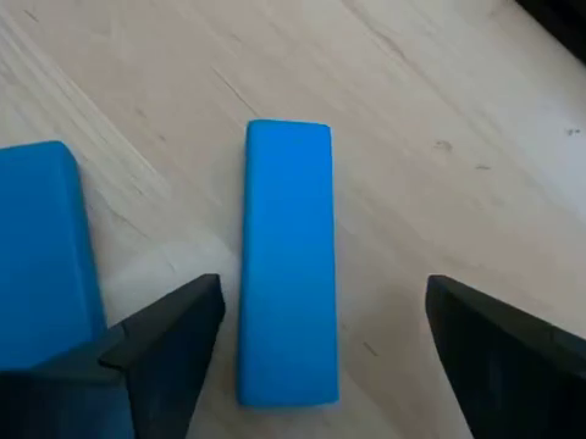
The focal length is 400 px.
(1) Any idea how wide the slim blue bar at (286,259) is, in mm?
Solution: The slim blue bar at (286,259) is roughly 23 mm across.
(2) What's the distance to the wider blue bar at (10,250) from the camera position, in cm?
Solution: The wider blue bar at (10,250) has a depth from the camera of 8.7 cm.
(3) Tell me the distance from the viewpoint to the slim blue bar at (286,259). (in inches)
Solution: The estimated depth of the slim blue bar at (286,259) from the camera is 3.9 in.
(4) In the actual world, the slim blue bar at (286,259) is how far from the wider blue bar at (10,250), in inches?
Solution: Measured in 3D, the distance from the slim blue bar at (286,259) to the wider blue bar at (10,250) is 2.4 in.
